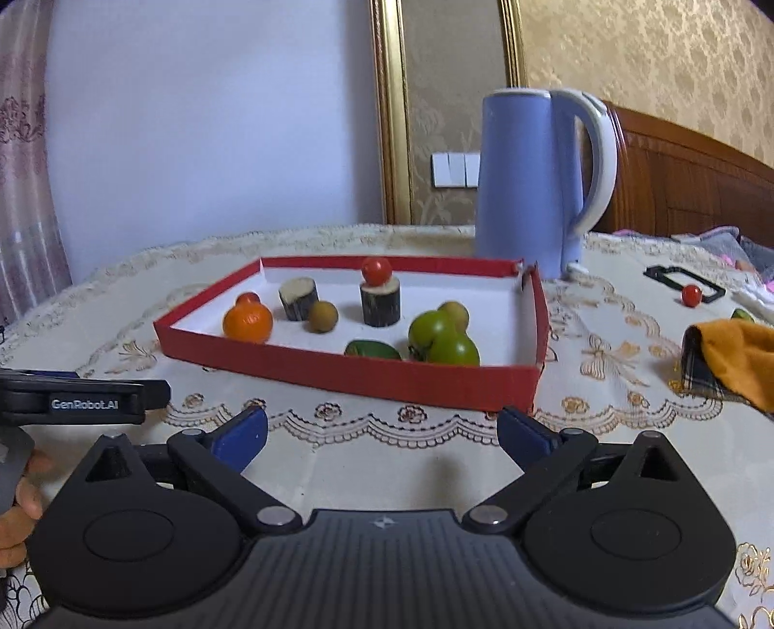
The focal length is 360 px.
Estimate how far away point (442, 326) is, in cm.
25.5
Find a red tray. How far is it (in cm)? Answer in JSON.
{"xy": [506, 304], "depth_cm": 33.7}
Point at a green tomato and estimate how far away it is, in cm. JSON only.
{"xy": [453, 348], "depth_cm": 22.5}
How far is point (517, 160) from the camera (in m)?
0.36
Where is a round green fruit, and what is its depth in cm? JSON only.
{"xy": [458, 313], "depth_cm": 27.8}
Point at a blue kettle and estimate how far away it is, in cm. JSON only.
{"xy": [533, 213], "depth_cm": 38.0}
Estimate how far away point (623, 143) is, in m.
0.81
